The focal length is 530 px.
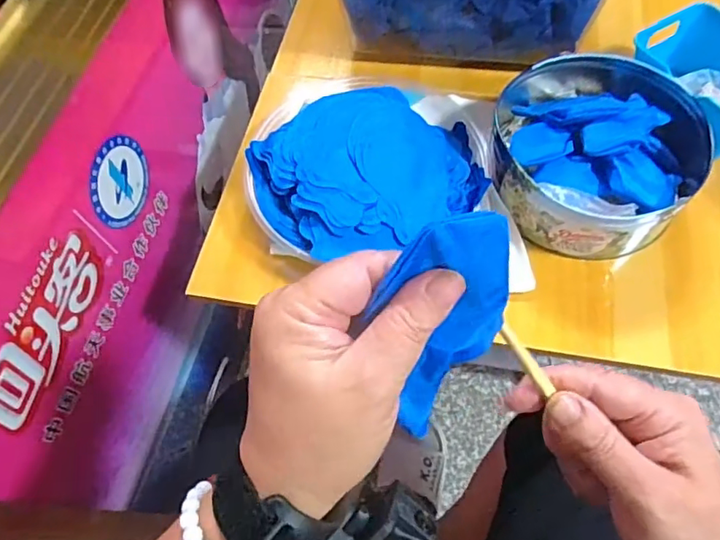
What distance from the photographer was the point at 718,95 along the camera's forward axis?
1.780 ft

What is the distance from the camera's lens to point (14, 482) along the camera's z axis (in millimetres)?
464

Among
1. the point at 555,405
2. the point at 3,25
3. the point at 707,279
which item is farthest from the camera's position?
the point at 707,279

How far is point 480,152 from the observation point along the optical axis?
52.1cm

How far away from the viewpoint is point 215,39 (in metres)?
0.644

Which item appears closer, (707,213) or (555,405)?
(555,405)

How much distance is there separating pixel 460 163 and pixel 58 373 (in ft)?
1.413

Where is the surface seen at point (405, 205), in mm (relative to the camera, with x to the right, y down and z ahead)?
(43, -61, 496)

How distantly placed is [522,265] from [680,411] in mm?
256

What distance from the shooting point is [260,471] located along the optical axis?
0.700 feet

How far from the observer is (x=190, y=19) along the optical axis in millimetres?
587

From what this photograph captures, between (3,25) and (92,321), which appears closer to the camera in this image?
(3,25)

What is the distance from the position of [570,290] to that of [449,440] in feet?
1.585

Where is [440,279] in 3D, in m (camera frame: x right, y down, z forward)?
(0.033, 0.004, 0.215)

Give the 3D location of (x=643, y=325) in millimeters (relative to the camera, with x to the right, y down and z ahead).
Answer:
(252, 50, 468)

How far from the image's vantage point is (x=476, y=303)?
221 millimetres

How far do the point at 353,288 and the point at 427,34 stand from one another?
453 mm

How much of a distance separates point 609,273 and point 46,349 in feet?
1.680

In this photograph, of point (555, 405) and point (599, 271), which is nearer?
point (555, 405)

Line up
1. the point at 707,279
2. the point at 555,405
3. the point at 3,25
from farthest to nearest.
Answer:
the point at 707,279
the point at 3,25
the point at 555,405

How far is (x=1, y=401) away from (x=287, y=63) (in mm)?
457

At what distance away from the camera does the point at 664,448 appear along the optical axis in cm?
23.8

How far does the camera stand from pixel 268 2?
79.0 centimetres
